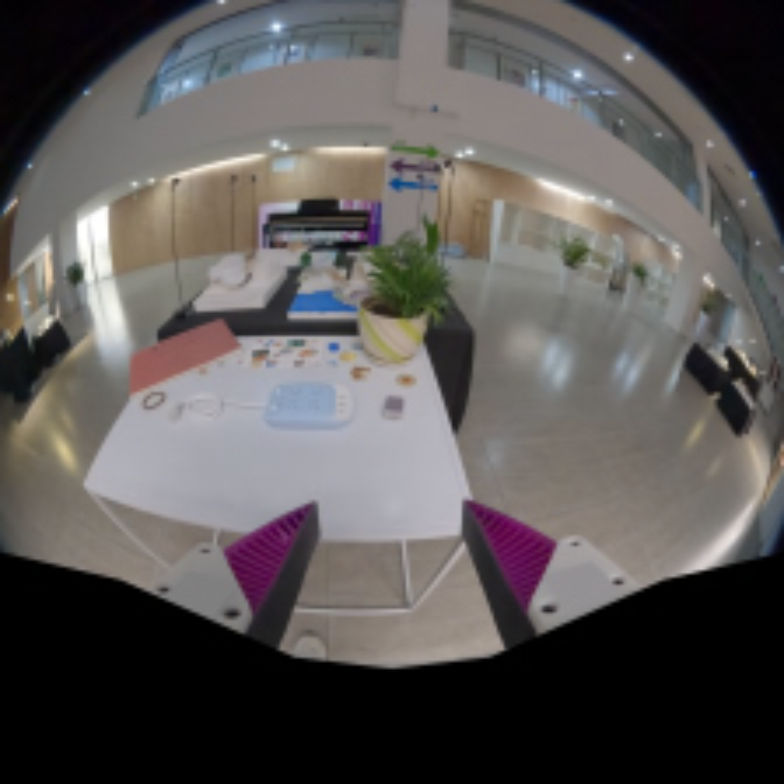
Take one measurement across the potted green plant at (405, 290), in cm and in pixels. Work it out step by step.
Real size ≈ 17.2 cm
Opposite edges: (374, 285), (446, 297)
Size in pixels = √((446 - 374)² + (297 - 285)²) = 73 px
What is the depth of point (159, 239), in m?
4.24
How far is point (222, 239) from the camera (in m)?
4.71
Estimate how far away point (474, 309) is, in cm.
351.1
